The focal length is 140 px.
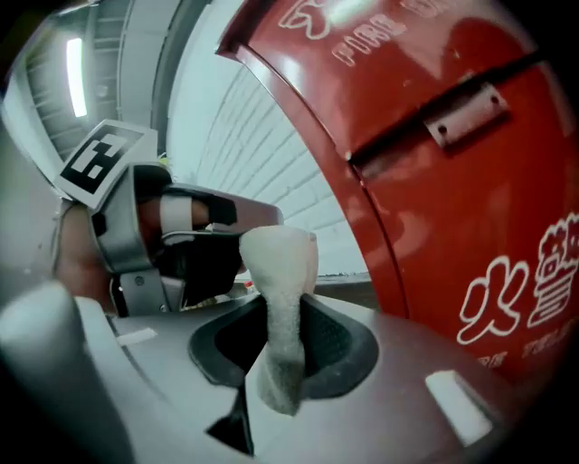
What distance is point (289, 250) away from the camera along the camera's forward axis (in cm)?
9.7

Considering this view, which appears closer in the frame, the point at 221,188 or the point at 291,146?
the point at 291,146

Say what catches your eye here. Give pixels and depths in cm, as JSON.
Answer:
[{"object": "cloth", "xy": [280, 290], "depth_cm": 9.1}]

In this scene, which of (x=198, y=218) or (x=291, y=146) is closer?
(x=198, y=218)

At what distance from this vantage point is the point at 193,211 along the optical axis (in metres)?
0.080

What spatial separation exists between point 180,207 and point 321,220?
32.0 centimetres

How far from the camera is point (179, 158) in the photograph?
1.334m

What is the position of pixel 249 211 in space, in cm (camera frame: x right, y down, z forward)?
(-3.2, -1.2, 11.0)

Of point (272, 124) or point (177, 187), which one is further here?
point (272, 124)

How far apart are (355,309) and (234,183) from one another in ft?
2.100

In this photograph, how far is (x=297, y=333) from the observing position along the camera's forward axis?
8.3 centimetres

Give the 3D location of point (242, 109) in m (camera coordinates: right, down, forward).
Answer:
(-0.177, -0.451, 0.418)

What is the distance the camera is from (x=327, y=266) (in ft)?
1.248

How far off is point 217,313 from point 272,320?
41 mm

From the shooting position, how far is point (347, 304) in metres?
0.075

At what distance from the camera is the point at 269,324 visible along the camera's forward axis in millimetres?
86

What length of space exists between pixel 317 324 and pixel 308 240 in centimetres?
5.8

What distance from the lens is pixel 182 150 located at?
1.175 meters
